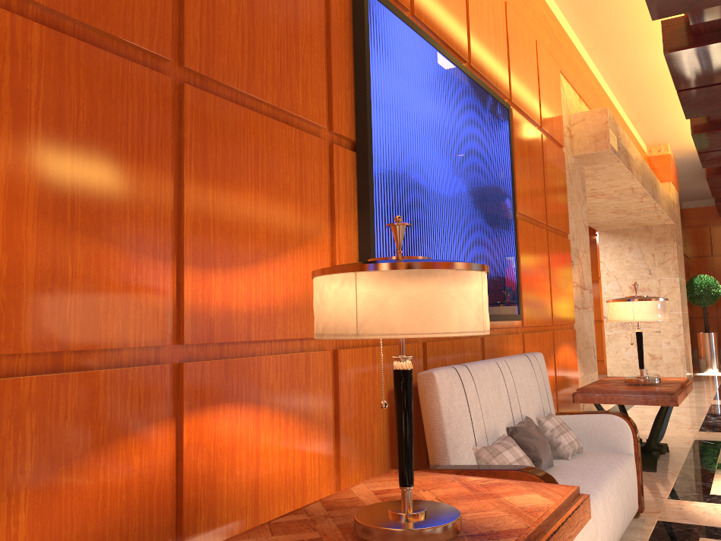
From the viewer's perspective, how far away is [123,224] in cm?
172

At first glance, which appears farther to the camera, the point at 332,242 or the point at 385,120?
the point at 385,120

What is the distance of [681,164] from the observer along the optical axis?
1350 centimetres

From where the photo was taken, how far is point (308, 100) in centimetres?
249

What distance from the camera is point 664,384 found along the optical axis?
17.3 feet

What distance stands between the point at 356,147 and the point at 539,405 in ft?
6.13

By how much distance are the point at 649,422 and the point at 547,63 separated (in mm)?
4026

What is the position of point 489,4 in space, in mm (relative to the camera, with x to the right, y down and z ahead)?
(869, -1786, 4465)

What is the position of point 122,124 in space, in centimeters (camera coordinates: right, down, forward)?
(-61, -38, 173)

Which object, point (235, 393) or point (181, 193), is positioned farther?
point (235, 393)

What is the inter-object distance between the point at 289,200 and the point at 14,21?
1052 mm

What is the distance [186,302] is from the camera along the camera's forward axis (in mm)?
1892

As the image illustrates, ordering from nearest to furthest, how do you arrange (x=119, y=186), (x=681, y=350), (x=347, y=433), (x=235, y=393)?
1. (x=119, y=186)
2. (x=235, y=393)
3. (x=347, y=433)
4. (x=681, y=350)

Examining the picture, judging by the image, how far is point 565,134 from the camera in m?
6.38

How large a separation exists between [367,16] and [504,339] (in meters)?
2.27

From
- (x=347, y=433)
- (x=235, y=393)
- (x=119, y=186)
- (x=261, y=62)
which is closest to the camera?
(x=119, y=186)

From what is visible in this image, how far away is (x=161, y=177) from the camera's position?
1.84 metres

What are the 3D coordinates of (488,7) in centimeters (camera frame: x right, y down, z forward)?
(85, -176, 443)

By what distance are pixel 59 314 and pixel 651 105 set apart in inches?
386

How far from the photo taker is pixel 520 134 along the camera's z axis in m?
4.90

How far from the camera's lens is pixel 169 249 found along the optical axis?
6.07 feet

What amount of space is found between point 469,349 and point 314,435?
60.7 inches

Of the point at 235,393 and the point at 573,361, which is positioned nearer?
the point at 235,393
